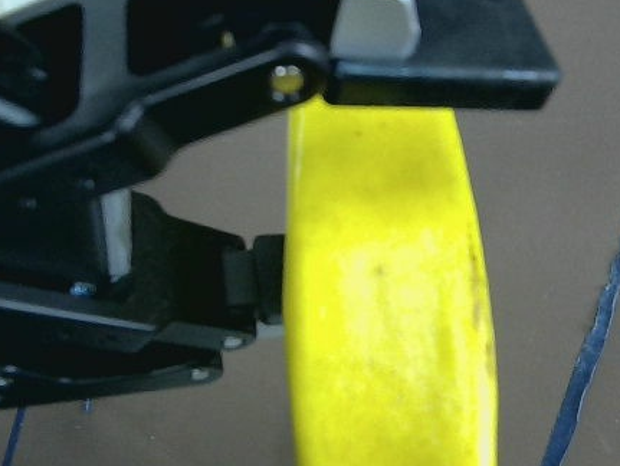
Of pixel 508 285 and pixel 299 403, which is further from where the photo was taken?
pixel 508 285

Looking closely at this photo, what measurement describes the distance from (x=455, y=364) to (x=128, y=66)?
7.1 centimetres

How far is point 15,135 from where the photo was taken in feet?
0.32

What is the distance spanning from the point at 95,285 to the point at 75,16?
0.05 meters

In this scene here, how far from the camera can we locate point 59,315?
126 millimetres

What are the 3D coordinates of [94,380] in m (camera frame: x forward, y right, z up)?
(0.148, -0.047, -0.032)

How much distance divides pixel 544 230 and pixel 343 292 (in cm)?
25.7

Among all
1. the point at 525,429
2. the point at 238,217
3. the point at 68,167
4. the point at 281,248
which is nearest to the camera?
the point at 68,167

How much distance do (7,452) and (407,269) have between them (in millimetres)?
555

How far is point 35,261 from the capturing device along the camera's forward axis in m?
0.12

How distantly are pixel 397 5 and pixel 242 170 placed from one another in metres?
0.37

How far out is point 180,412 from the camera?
0.47 meters

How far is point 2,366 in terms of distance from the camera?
0.453 ft

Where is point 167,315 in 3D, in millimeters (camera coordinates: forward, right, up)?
(139, -29, -17)

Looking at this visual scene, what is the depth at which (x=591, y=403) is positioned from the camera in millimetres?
331

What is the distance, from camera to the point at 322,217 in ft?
0.40

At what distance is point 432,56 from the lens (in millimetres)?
99

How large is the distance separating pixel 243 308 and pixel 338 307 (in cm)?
3.9

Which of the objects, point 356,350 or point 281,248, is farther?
point 281,248

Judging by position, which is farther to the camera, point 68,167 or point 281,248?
point 281,248

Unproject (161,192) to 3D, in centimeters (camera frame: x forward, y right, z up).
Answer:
(49.3, -10.9, 3.0)

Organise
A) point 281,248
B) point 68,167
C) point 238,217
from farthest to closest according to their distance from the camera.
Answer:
point 238,217
point 281,248
point 68,167

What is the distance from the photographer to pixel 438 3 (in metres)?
0.11
